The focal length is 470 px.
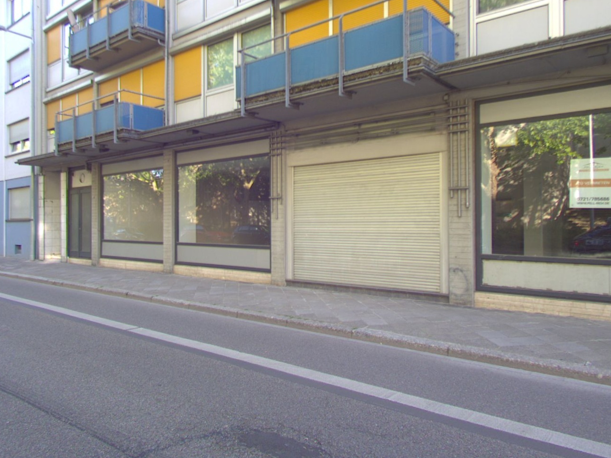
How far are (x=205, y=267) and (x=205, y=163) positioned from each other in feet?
8.62

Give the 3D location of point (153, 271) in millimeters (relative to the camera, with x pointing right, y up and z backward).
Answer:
(-4391, -1195, -13399)

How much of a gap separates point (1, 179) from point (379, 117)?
735 inches

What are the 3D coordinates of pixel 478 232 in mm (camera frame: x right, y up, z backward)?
(2845, -51, -8132)

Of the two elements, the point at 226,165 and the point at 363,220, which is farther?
the point at 226,165

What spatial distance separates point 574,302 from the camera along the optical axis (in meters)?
7.33

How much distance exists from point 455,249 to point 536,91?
106 inches

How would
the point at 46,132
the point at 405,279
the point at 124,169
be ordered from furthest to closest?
the point at 46,132 > the point at 124,169 > the point at 405,279

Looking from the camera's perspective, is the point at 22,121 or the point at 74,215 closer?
the point at 74,215

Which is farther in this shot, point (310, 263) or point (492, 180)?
point (310, 263)

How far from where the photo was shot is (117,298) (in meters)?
10.2

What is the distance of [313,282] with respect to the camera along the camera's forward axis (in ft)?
33.0

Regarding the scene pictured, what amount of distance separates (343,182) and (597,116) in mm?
4238

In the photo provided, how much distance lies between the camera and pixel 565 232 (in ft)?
47.1

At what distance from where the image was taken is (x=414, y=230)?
8.76 metres

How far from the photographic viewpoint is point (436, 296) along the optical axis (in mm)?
8513

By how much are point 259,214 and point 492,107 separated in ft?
48.0

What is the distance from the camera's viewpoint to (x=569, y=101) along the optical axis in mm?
7302

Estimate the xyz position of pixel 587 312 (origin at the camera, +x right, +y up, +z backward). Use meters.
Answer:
(4.03, -1.16, -7.26)

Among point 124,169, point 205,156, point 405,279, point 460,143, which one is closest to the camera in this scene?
point 460,143

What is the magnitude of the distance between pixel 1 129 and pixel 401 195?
19357 mm

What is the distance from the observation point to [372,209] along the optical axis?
925 centimetres

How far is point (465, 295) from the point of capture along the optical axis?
8.16m
